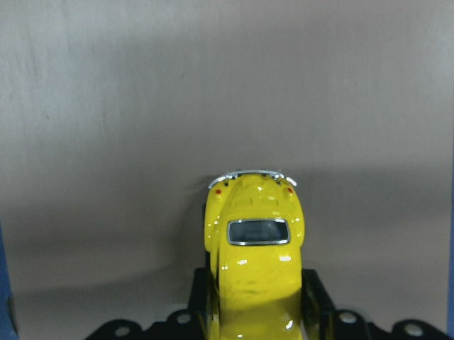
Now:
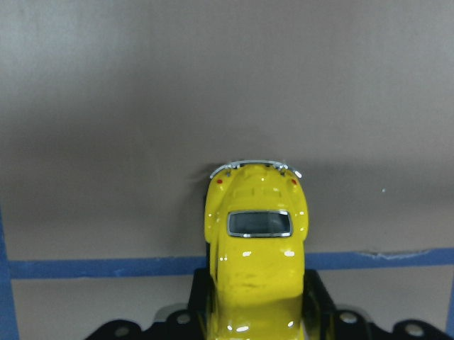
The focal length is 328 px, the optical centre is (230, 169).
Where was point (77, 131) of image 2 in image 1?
[85, 280]
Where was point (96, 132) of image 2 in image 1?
[102, 280]
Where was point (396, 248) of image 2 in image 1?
out of view
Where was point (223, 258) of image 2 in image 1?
moved
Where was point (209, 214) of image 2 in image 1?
moved
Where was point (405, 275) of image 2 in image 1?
out of view
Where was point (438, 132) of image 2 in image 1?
[417, 260]
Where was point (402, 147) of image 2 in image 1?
[384, 276]
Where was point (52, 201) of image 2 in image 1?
out of view
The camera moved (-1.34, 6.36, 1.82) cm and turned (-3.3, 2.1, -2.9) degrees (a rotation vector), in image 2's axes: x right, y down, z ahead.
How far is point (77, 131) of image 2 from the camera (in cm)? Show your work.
In image 1: (85, 280)
Lens distortion: small
With the camera's turn undone = (85, 280) rotated by (3.3, -2.1, 2.9) degrees = (68, 253)
Parallax in y = 253 - 131 = 122 px
Pixels from centre = 253 - 169 = 84 px
Depth = (focal length * move down - pixels from centre * move ahead) / parallax = (328 * 6.36 - 84 * 1.82) / 122 = (2086.08 - 152.88) / 122 = 1933.2 / 122 = 15.8 cm
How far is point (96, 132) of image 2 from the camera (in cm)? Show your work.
In image 1: (102, 280)
Lens distortion: small
With the camera's turn undone = (102, 280) rotated by (3.3, -2.1, 2.9) degrees = (85, 254)
Parallax in y = 254 - 132 = 122 px
Pixels from centre = 254 - 169 = 85 px
Depth = (focal length * move down - pixels from centre * move ahead) / parallax = (328 * 6.36 - 85 * 1.82) / 122 = (2086.08 - 154.7) / 122 = 1931.38 / 122 = 15.8 cm
